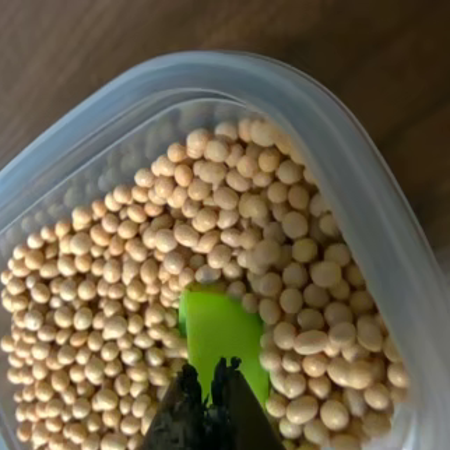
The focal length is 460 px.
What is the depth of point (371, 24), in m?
0.137
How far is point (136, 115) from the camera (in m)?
0.109
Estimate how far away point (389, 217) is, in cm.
7.9
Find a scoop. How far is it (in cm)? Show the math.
Position in the image: (221, 330)
Edge pixels: (189, 349), (258, 341)
Apparent size = sqrt((258 - 189)^2 + (349 - 341)^2) = 69 px
True size: about 1.9 cm
Depth = focal length * true size / apparent size = 460 * 1.9 / 69 = 12.7 cm
